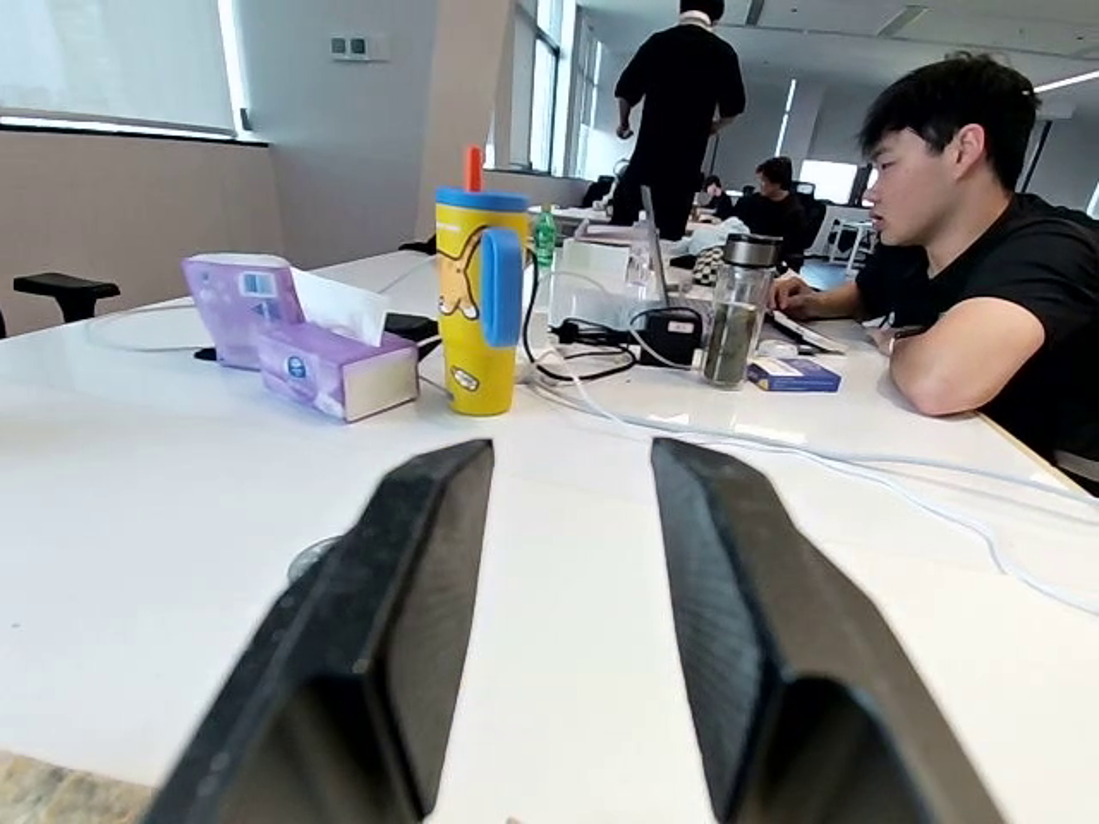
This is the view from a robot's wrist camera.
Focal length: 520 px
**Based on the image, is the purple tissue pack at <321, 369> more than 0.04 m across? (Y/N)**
Y

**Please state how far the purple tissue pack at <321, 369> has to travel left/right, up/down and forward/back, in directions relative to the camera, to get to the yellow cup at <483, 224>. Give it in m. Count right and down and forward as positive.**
0.149, -0.117, -0.034

